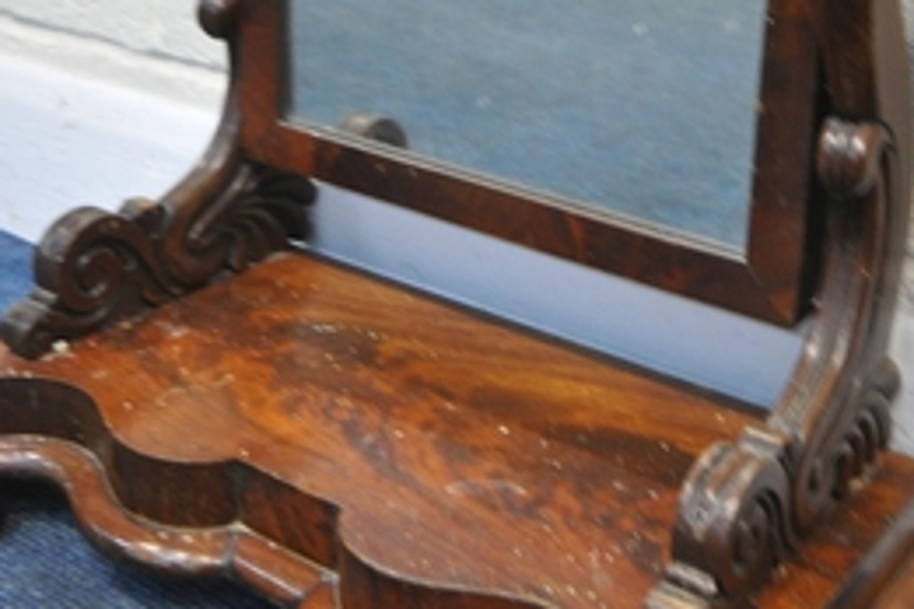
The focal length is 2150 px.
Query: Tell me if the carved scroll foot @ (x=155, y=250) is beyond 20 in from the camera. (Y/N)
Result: Y
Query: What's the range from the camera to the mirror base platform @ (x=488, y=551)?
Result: 92.7 cm
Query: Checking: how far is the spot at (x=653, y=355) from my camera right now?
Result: 111.2 cm
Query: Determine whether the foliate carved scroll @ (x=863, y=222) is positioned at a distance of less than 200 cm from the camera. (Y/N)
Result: Y
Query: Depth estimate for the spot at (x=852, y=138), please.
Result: 90.8 cm
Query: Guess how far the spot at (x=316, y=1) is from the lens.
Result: 110.7 cm
